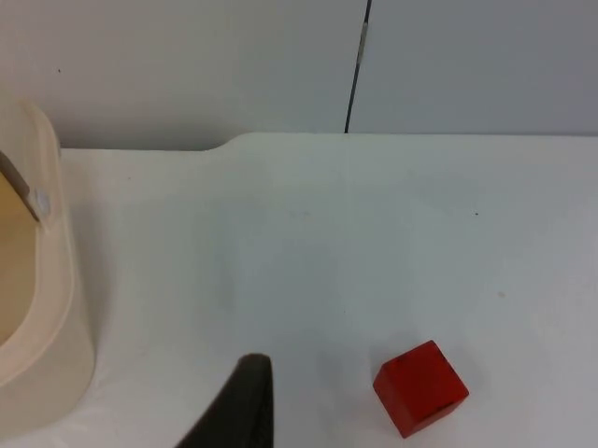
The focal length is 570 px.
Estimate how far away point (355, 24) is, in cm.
53.9
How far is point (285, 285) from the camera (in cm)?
54.4
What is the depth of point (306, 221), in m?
0.587
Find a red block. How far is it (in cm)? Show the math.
Location: (420, 387)
Edges: (384, 407), (452, 366)
Apparent size = √((452 - 384)² + (407 - 366)²) = 79 px
Physical size ≈ 6.6 cm
Distance = focal length × physical size / apparent size = 570 × 6.6 / 79 = 47.6 cm
